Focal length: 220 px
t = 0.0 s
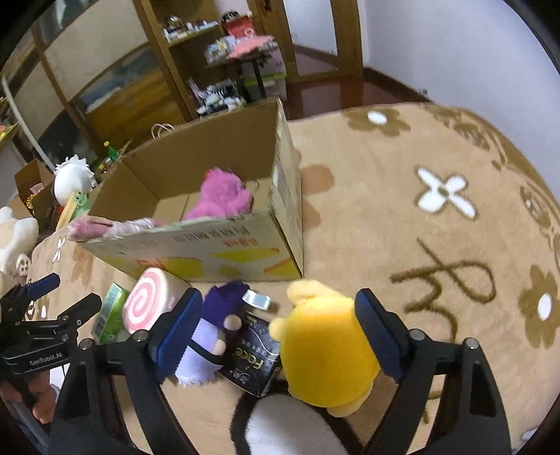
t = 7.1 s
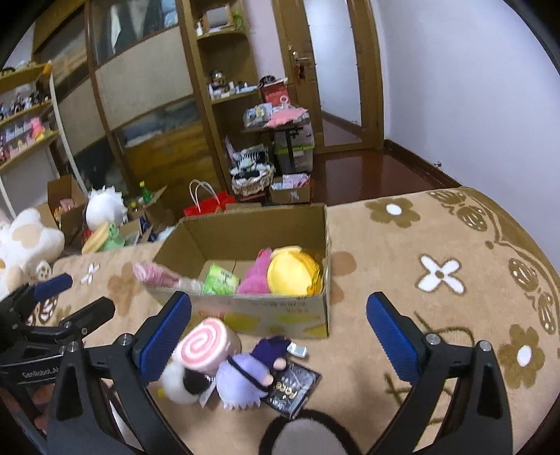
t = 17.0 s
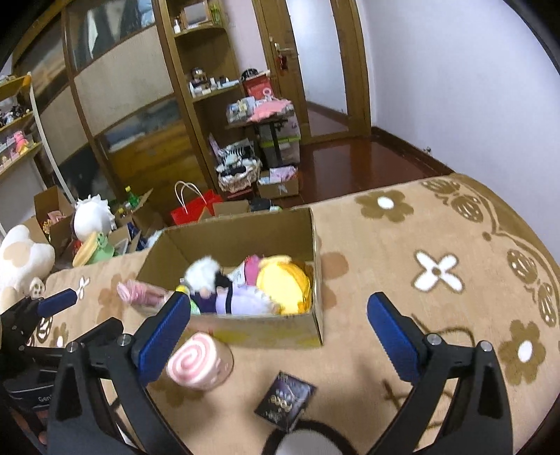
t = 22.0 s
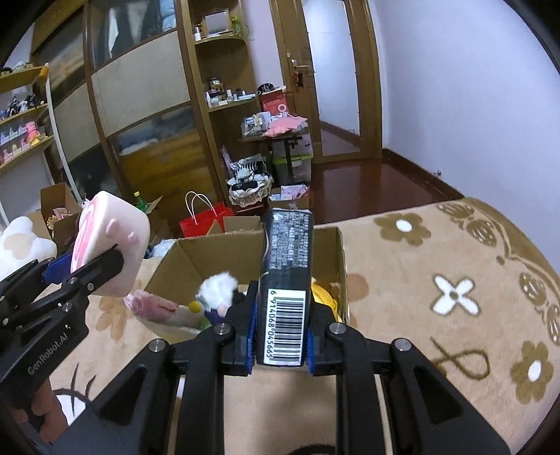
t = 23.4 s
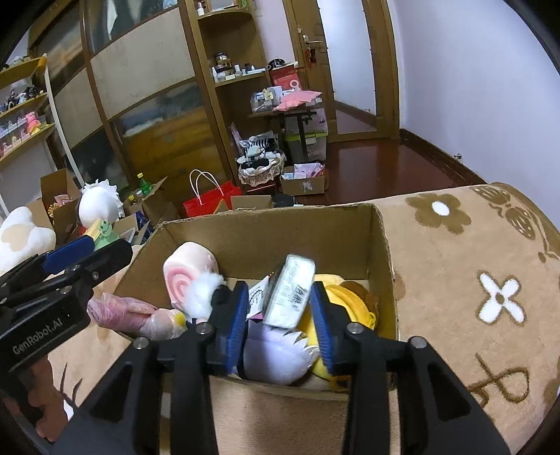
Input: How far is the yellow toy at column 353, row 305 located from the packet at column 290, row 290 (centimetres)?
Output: 4.7
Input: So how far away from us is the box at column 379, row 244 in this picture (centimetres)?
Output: 15.4
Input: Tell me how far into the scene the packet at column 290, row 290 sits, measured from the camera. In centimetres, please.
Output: 13.3
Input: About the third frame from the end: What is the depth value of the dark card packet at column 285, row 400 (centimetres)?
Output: 18.3
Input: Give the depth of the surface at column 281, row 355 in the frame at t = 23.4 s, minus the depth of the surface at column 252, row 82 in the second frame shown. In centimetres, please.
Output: -106.8
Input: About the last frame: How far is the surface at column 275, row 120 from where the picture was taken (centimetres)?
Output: 129.7
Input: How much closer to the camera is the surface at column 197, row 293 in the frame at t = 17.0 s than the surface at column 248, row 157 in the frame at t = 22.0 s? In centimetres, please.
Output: 119.9
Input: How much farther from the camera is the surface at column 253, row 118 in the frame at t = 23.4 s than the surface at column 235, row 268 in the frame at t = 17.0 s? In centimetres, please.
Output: 88.2
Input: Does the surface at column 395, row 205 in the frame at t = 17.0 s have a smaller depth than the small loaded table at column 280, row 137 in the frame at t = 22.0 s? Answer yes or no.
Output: Yes
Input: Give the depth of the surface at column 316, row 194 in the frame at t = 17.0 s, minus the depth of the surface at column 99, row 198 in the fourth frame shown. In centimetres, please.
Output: 121.2
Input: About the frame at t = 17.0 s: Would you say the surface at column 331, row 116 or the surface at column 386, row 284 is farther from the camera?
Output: surface at column 331, row 116
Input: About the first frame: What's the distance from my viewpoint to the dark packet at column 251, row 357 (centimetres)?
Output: 15.4
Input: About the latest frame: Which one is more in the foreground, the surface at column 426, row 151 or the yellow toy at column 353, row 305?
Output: yellow toy at column 353, row 305
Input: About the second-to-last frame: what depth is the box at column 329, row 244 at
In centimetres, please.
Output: 26.9
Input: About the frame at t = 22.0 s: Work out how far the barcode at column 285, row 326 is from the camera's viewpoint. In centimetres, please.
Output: 8.4
